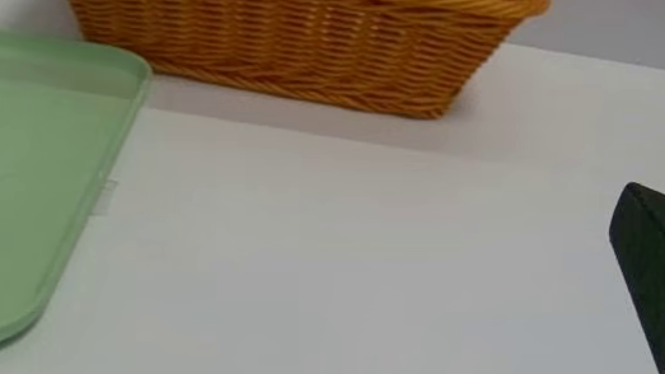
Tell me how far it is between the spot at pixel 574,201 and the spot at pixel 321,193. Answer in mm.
Approx. 140 mm.
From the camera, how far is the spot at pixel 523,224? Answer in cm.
Approx. 42.6 cm.
